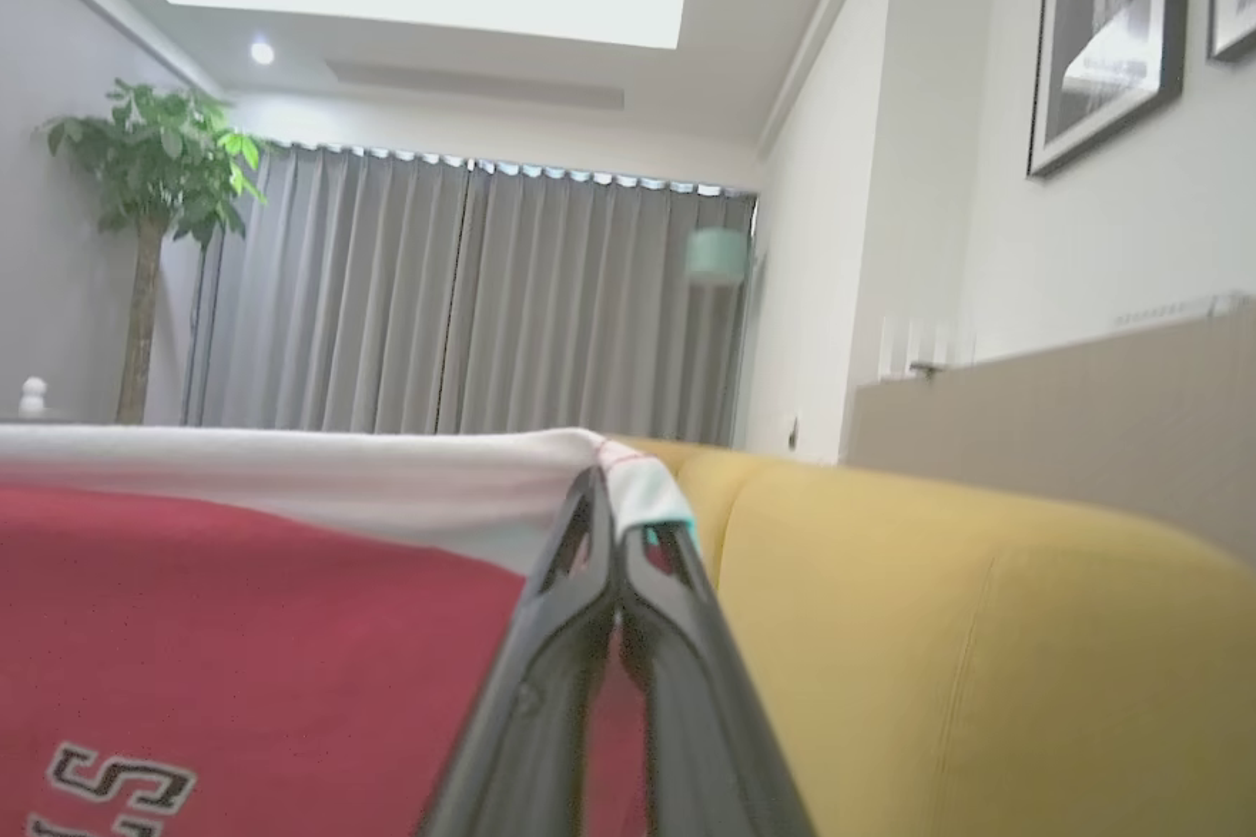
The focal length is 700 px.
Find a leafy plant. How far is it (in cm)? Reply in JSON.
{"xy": [171, 161], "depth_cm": 288.0}
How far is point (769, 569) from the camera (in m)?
1.110
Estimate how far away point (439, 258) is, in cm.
383.0
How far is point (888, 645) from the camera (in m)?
0.612
